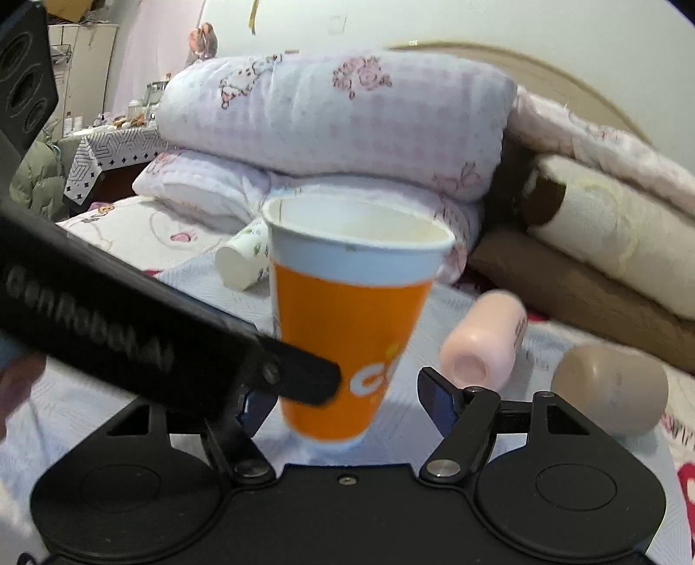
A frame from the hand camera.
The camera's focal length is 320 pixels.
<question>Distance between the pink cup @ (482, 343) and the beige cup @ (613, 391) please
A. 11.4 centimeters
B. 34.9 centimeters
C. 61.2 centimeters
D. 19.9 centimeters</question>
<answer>A. 11.4 centimeters</answer>
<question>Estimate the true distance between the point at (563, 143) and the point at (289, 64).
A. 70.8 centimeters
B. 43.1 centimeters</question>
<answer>B. 43.1 centimeters</answer>
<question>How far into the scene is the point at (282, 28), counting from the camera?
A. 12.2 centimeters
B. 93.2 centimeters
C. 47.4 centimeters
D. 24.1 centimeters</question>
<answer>B. 93.2 centimeters</answer>
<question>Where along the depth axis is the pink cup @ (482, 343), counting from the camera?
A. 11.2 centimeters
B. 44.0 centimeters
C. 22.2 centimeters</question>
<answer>C. 22.2 centimeters</answer>
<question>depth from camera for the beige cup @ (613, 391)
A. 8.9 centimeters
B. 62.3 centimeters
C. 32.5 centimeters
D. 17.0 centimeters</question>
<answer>D. 17.0 centimeters</answer>
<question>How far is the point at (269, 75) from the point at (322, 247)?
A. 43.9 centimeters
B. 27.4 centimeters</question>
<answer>A. 43.9 centimeters</answer>
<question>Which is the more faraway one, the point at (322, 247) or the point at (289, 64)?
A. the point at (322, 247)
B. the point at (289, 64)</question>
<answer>B. the point at (289, 64)</answer>
